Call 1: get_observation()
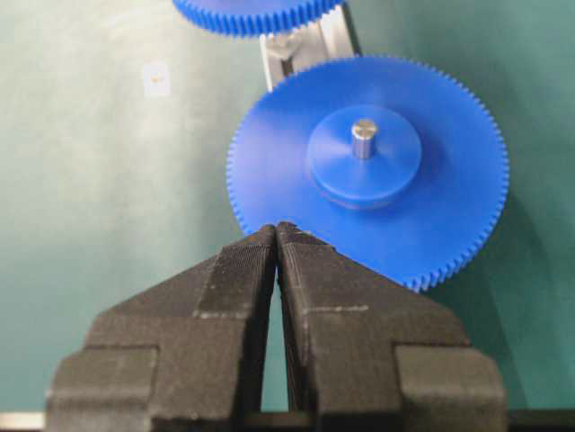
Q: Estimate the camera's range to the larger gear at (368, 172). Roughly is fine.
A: Close to 30 cm.
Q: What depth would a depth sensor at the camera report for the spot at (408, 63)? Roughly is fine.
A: I'd say 34 cm.
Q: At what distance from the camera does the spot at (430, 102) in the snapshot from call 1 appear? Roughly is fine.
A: Somewhere near 33 cm.
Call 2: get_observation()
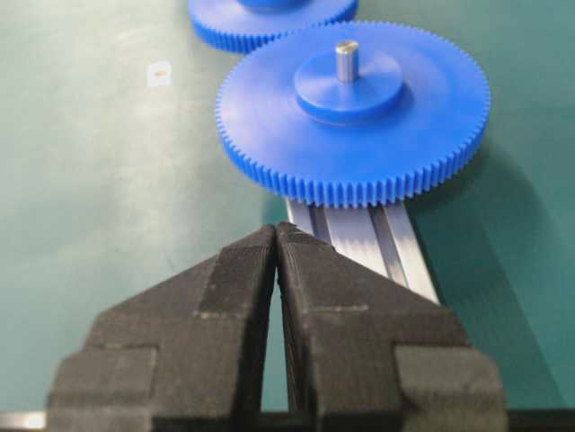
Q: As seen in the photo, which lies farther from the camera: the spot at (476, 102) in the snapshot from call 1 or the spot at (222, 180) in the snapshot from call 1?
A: The farther one is the spot at (222, 180) in the snapshot from call 1.
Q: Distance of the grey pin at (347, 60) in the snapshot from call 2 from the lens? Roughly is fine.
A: Approximately 31 cm.
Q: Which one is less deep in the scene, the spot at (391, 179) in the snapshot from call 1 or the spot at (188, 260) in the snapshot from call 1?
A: The spot at (391, 179) in the snapshot from call 1, by the look of it.
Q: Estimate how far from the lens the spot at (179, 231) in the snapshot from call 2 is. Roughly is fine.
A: It's about 34 cm away.
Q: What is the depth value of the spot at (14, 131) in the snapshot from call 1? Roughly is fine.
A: Looks like 42 cm.
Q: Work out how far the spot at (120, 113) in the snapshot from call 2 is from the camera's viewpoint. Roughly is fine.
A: That's 43 cm.
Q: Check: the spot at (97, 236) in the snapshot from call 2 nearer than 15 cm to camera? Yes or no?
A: no
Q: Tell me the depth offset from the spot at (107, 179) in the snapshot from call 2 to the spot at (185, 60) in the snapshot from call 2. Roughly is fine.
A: I'd say 9 cm.
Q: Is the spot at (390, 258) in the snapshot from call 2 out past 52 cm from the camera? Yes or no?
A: no
